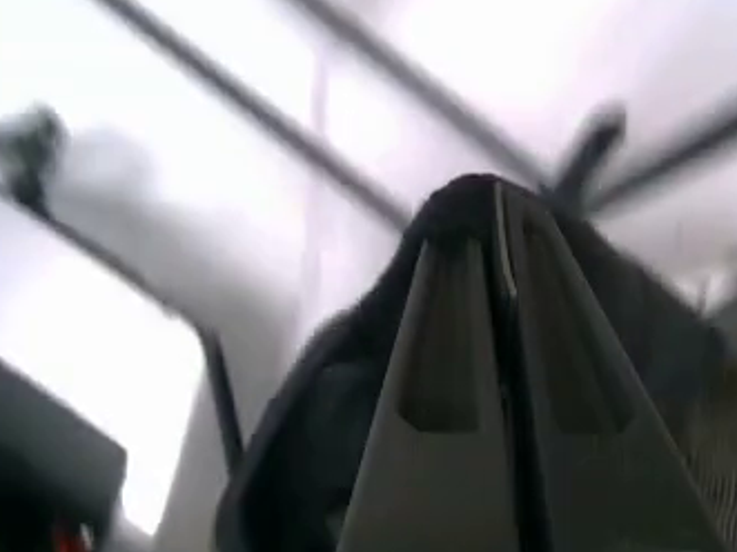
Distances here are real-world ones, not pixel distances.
Question: distance point (261, 7) and point (417, 47)
Roughly is fine. Answer in a sentence.
Answer: As the crow flies, point (261, 7) to point (417, 47) is 18 cm.

Question: Would you say point (154, 541) or point (67, 12) is farther from the camera? Answer in a sentence.
Answer: Comparing point (154, 541) with point (67, 12), the object at greater depth is point (67, 12).

Question: Point (243, 107): more than 160 cm from the lens or not? Yes or no?
Answer: No

